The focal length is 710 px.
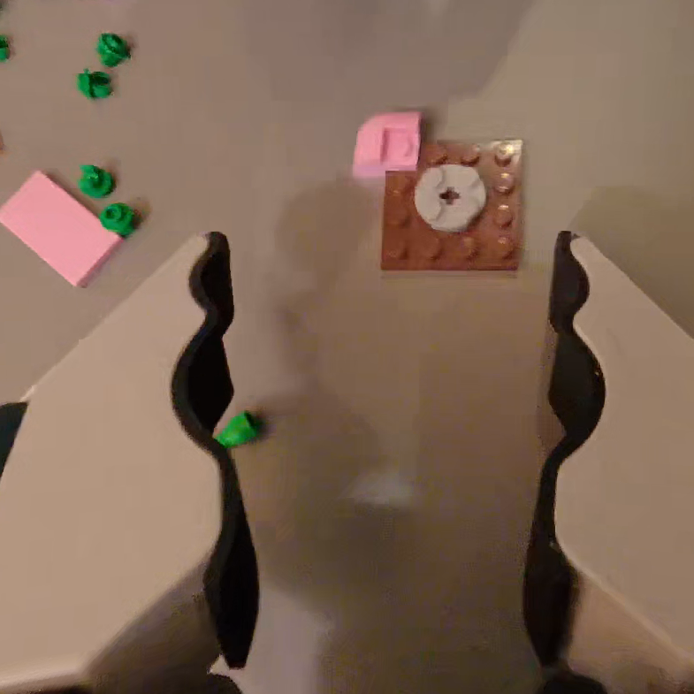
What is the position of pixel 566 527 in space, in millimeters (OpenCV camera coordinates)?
(24, 19, 74)

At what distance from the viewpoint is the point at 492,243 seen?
16.2 centimetres

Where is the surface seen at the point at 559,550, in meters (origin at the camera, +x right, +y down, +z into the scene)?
(0.022, 0.021, 0.072)

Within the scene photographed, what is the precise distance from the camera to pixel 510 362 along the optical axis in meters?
0.156

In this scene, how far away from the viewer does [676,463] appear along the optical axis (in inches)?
3.19

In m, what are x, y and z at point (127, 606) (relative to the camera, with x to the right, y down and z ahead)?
(-0.020, 0.024, 0.070)

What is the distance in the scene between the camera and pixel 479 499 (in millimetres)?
150

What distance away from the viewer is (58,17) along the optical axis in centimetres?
20.6

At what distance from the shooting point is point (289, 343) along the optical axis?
0.550 ft

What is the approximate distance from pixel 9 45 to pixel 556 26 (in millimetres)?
152

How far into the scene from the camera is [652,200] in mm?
158

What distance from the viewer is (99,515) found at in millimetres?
80

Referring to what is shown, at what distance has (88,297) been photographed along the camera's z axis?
0.595ft
